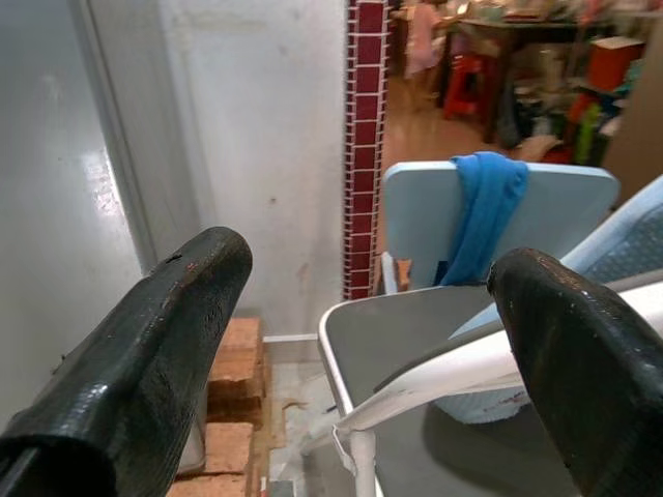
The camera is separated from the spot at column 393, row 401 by 288 millimetres.
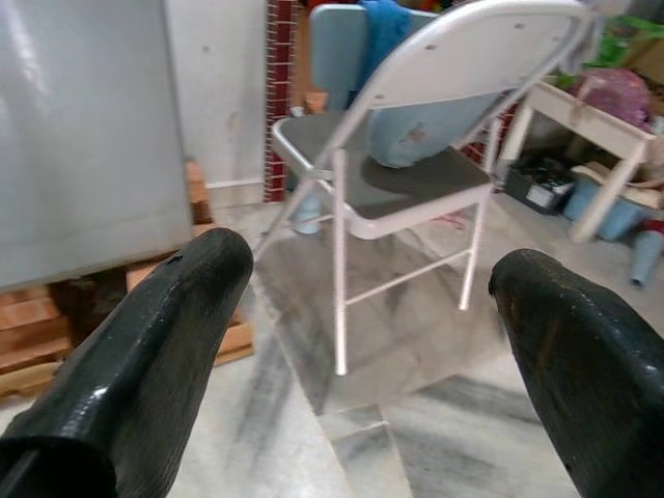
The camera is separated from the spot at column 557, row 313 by 76 millimetres.
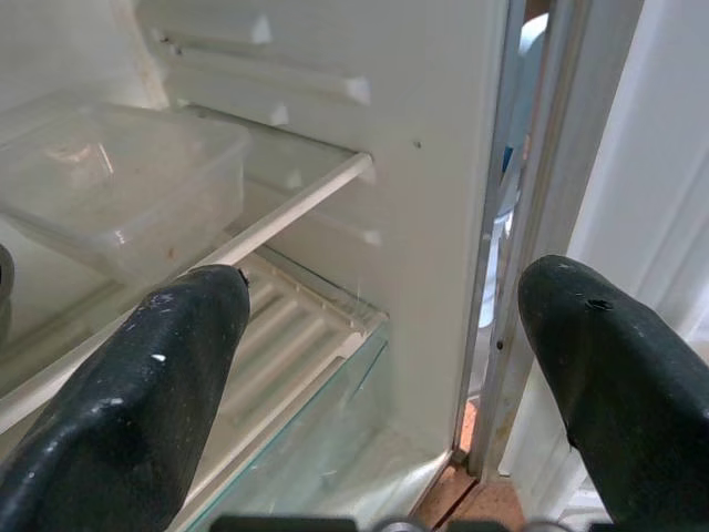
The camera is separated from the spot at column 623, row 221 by 238 millimetres.
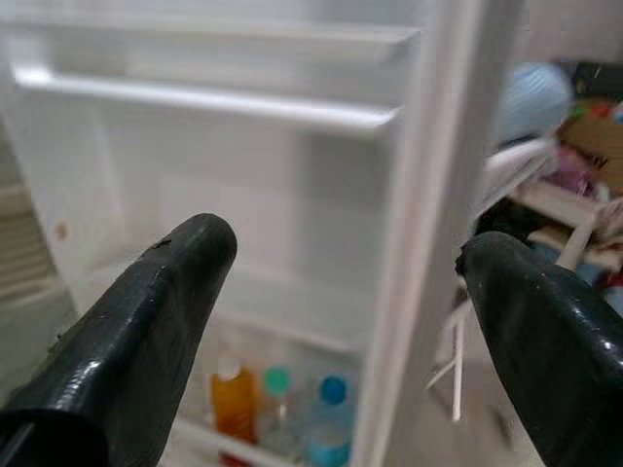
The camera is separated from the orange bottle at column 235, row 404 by 493 millimetres.
